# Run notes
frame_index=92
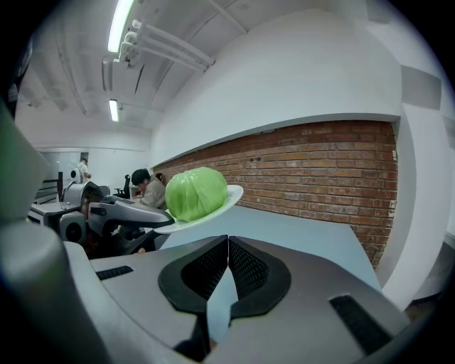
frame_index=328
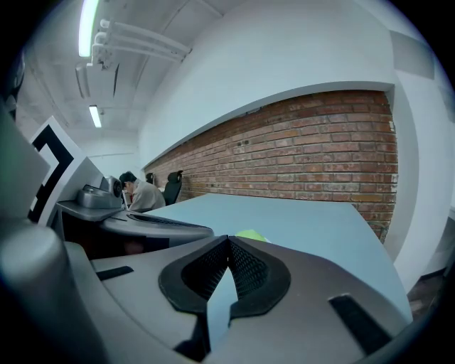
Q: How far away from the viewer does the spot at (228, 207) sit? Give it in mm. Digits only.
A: 677
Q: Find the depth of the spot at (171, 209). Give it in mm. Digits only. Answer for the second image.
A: 721
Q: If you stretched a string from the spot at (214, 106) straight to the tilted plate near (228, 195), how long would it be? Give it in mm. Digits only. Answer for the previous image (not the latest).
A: 1267
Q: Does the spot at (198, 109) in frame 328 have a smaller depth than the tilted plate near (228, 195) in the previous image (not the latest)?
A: No.
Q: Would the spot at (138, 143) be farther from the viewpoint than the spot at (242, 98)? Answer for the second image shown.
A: Yes.
